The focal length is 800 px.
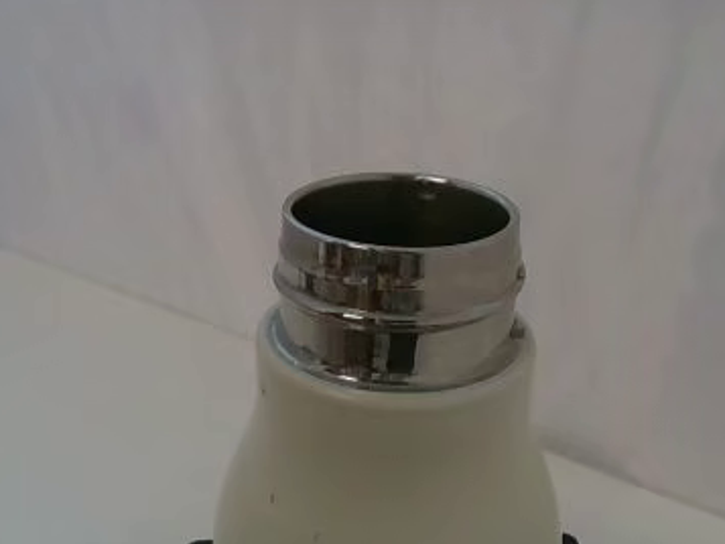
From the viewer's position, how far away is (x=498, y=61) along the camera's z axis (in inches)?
16.24

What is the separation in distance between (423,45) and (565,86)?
0.264 feet

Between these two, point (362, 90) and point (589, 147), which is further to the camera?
point (362, 90)

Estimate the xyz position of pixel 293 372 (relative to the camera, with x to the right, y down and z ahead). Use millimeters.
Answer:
(-11, 16, 124)

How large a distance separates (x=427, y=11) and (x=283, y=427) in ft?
1.118

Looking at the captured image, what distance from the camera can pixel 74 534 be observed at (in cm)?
40.1

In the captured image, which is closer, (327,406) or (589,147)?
(327,406)

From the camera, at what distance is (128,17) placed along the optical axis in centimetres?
53.6

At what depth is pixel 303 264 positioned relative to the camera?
121 millimetres

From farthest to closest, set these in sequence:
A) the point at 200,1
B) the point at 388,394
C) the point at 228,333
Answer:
the point at 228,333, the point at 200,1, the point at 388,394

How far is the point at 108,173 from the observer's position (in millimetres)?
602

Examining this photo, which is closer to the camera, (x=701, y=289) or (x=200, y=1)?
(x=701, y=289)

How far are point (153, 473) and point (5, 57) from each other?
1.193ft

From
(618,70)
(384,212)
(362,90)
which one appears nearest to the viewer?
(384,212)

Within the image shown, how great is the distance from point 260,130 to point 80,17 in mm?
168

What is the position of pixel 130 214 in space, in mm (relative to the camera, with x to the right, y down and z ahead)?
(-176, -44, 606)

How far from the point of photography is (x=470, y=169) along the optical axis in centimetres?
44.1

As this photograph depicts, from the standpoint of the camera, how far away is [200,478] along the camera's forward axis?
44.7 cm

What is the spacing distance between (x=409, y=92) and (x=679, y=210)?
0.155 meters

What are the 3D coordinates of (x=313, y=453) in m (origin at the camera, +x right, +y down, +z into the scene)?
(-0.008, 0.029, 0.125)

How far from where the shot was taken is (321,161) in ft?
1.615

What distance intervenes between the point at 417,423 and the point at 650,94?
30.6 cm

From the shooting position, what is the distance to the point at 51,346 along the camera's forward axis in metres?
0.580
